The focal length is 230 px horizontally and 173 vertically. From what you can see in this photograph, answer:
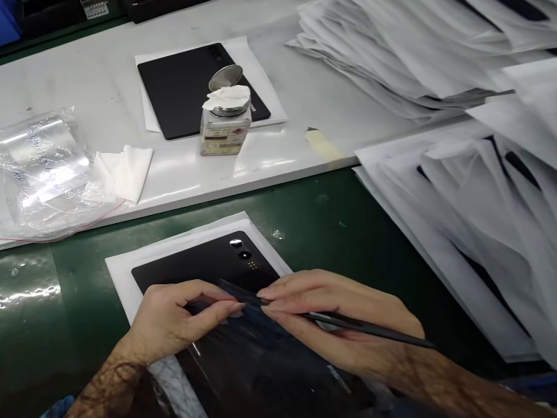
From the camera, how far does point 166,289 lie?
210mm

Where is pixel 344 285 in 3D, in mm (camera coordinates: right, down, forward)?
(39, 69, 212)

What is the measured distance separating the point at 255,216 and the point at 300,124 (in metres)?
0.179

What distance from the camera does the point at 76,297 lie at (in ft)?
0.781

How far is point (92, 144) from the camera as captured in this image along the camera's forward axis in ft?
0.912

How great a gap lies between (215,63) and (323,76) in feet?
0.545

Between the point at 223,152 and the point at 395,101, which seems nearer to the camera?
the point at 223,152

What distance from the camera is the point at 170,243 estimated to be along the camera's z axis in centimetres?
28.6

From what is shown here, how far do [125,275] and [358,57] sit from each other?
19.31 inches

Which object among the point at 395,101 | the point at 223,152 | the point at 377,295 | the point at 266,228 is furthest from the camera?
the point at 395,101

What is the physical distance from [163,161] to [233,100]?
0.140 meters

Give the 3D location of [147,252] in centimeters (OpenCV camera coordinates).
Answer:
(-14.8, 7.6, 26.9)

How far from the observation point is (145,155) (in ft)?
0.976

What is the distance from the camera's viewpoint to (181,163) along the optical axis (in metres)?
0.319

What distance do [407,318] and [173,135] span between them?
32.9 centimetres

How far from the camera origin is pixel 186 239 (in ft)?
0.969

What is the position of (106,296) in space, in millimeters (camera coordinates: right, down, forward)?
(-204, 160, 257)

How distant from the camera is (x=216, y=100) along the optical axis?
0.233 metres

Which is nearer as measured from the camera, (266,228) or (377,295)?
(377,295)

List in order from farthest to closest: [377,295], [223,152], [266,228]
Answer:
[266,228]
[223,152]
[377,295]

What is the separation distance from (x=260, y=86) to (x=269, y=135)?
0.109 metres

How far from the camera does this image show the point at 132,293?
0.819ft

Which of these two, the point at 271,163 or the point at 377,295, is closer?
the point at 377,295
